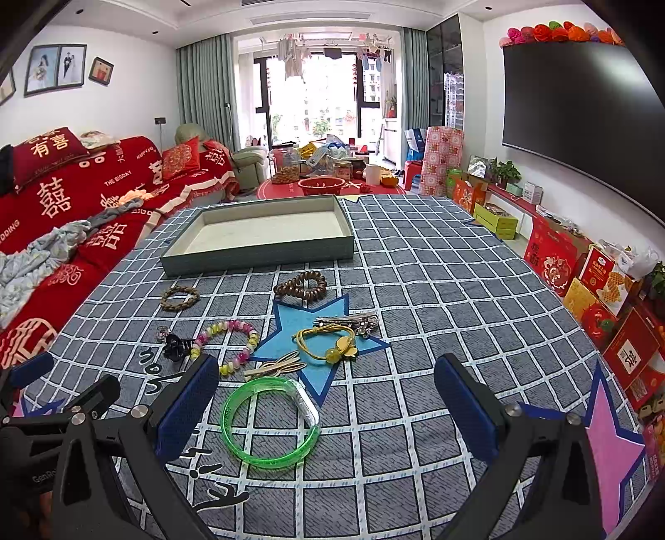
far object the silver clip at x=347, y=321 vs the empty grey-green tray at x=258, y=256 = The empty grey-green tray.
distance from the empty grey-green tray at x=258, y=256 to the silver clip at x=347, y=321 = 0.163 m.
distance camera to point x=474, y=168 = 2.214 m.
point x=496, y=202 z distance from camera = 1.794 m.
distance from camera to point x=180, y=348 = 0.214 m.
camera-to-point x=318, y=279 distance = 0.300 m.
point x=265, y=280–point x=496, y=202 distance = 2.269 m.
